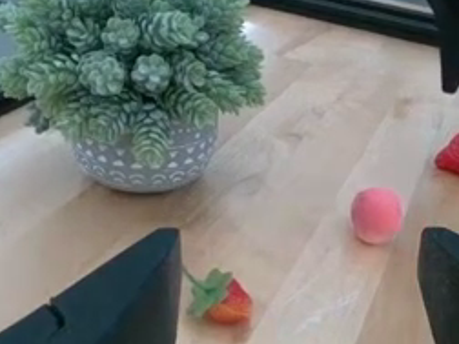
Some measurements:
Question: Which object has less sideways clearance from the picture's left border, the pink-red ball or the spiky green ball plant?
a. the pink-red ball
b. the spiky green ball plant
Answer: b. the spiky green ball plant

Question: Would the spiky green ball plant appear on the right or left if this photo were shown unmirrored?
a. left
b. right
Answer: a. left

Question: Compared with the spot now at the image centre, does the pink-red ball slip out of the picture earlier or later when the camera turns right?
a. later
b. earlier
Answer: a. later

